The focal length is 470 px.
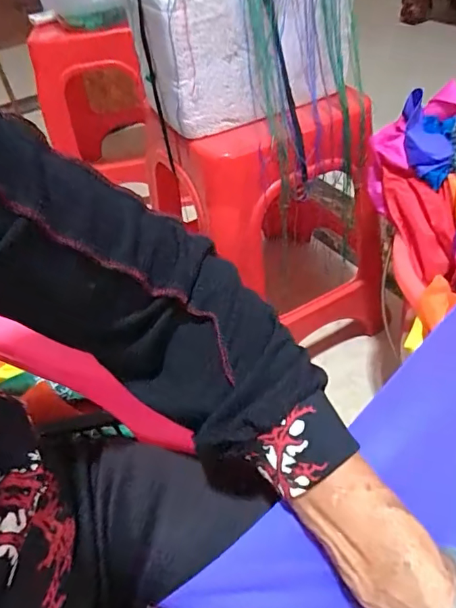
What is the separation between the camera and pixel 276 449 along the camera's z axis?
0.895 ft

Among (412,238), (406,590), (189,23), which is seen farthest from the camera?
(412,238)

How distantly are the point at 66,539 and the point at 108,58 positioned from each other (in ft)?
3.431

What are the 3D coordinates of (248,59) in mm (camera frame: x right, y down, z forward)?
(27, -316, 594)

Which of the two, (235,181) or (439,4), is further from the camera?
(439,4)

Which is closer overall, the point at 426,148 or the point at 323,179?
the point at 426,148

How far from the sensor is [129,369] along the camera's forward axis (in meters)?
0.325

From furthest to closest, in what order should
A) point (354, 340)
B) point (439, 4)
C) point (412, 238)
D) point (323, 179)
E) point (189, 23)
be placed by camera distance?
point (439, 4) > point (354, 340) > point (323, 179) > point (412, 238) > point (189, 23)

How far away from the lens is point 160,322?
295 mm

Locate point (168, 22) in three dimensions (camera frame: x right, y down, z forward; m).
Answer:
(-0.068, -0.323, 0.529)

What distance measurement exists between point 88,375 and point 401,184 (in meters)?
0.468

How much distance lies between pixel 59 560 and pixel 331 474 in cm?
16.8

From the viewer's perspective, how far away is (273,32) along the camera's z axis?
1.898ft

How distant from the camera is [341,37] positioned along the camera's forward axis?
24.34 inches

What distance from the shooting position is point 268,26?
573 millimetres

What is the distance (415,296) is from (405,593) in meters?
0.380

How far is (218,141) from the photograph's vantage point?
0.631 meters

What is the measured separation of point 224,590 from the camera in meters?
0.293

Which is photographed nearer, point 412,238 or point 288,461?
point 288,461

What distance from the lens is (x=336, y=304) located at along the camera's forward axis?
0.898 metres

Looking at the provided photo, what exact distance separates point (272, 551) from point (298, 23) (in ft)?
1.951

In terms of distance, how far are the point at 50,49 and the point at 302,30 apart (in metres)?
0.783

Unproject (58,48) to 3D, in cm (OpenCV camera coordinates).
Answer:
(-40.0, -60.7, 110.6)
